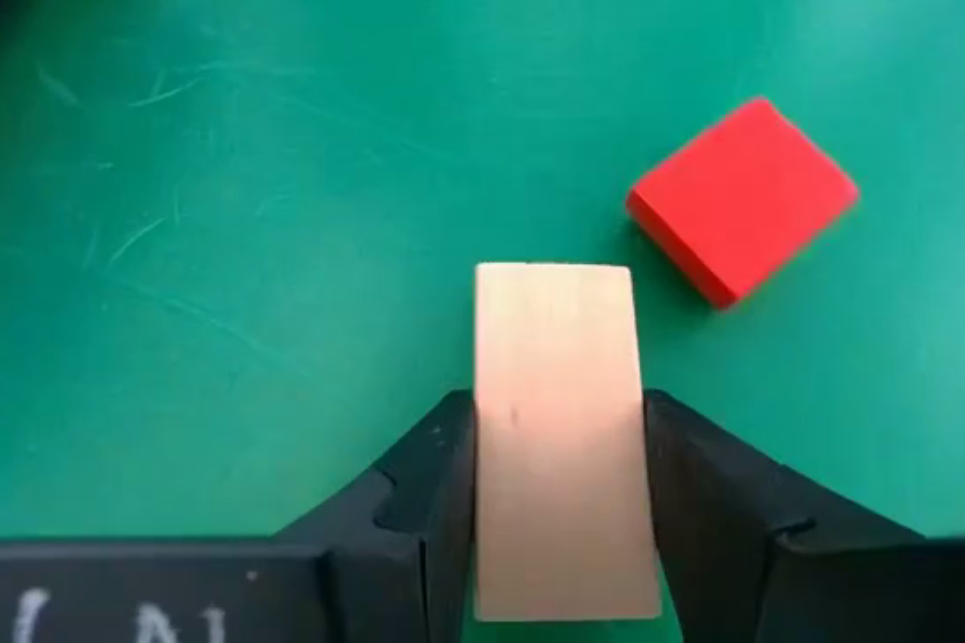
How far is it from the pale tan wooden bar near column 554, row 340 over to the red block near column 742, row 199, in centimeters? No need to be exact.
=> 4 centimeters
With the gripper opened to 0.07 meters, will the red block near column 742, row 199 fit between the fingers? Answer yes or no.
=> Yes
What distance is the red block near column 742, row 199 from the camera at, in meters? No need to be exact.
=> 0.10 meters
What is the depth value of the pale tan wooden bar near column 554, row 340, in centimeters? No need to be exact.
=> 10 centimeters
